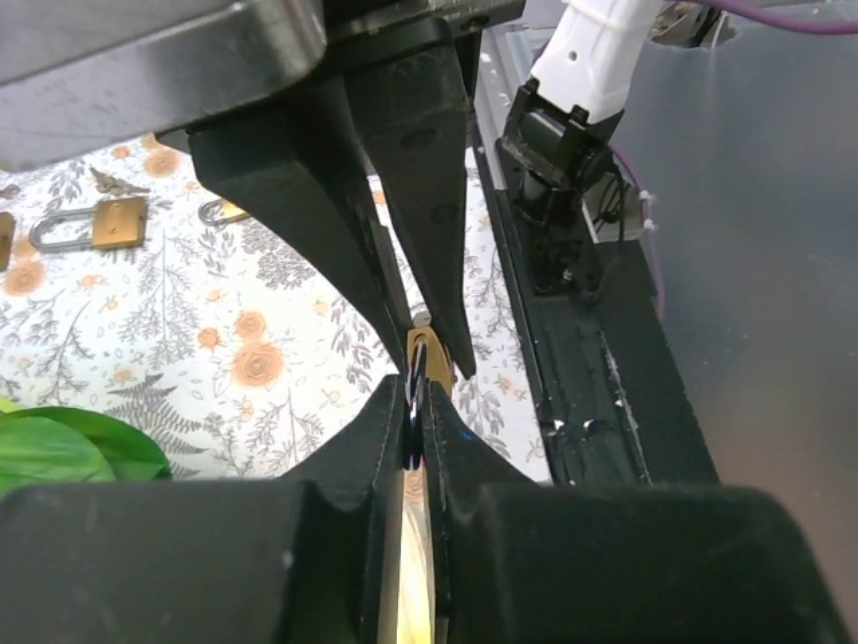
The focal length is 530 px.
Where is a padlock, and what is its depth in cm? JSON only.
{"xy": [117, 218], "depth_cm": 53.0}
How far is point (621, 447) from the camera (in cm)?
42.9
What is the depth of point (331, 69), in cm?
9.7
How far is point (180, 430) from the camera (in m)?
0.442
